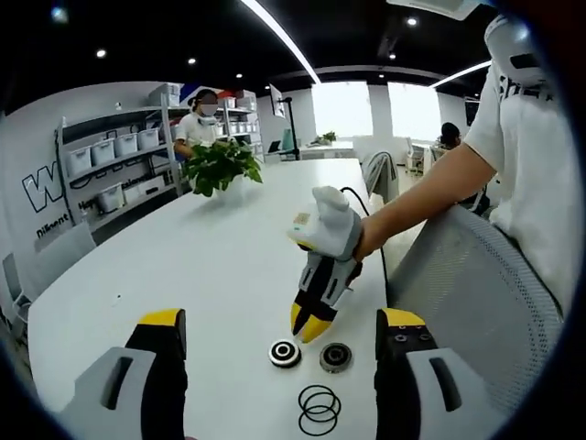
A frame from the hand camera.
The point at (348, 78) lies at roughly 426.6cm from the camera.
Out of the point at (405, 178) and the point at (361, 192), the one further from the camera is the point at (405, 178).
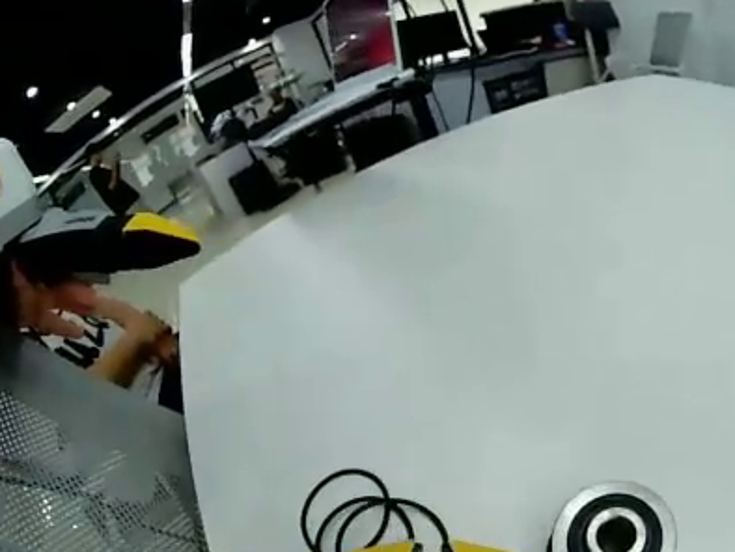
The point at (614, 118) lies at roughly 43.5cm from the camera.
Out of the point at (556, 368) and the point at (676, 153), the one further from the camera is the point at (676, 153).
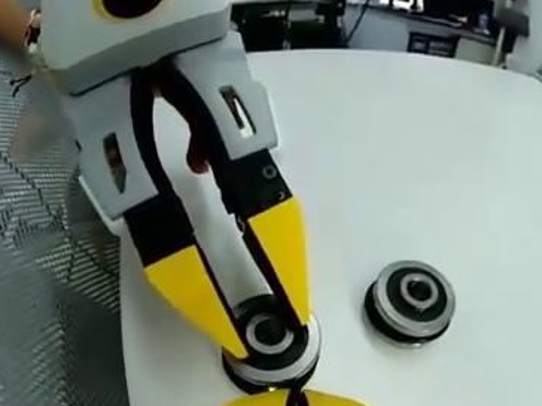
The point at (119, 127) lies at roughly 11.1cm from the camera.
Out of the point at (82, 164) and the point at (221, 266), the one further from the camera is the point at (221, 266).
